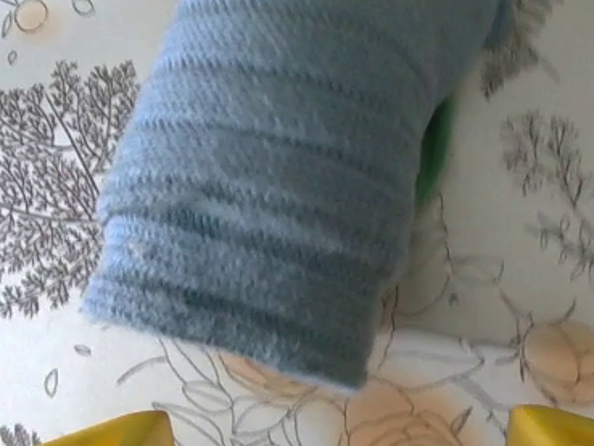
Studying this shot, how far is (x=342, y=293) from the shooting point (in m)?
0.09

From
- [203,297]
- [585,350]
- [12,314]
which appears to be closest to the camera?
[203,297]

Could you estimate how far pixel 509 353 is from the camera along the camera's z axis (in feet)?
0.41

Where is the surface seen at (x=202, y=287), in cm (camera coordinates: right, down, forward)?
(-1.3, 0.9, 9.1)

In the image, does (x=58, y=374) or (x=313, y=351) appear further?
(x=58, y=374)

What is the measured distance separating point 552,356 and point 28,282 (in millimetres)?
116

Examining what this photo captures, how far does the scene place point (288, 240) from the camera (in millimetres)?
91

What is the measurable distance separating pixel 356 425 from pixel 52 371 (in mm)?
68

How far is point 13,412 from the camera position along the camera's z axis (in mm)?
142

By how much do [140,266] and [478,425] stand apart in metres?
0.08

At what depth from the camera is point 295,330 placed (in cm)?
9.1

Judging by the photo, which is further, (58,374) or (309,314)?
(58,374)

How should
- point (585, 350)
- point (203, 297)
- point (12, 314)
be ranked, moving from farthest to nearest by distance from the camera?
point (12, 314) > point (585, 350) > point (203, 297)

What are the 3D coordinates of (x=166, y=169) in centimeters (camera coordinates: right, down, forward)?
(-1.9, -0.8, 9.3)

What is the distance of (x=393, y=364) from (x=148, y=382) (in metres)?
0.05

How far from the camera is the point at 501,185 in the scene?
0.435 feet

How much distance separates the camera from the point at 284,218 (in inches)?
3.57

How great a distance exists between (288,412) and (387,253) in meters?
0.05

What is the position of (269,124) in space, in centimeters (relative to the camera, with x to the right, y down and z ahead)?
(-0.4, -1.4, 9.2)

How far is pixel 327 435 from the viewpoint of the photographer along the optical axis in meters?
0.13

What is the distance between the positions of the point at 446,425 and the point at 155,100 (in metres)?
0.08

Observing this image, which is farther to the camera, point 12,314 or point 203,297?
point 12,314

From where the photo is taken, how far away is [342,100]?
0.09 m
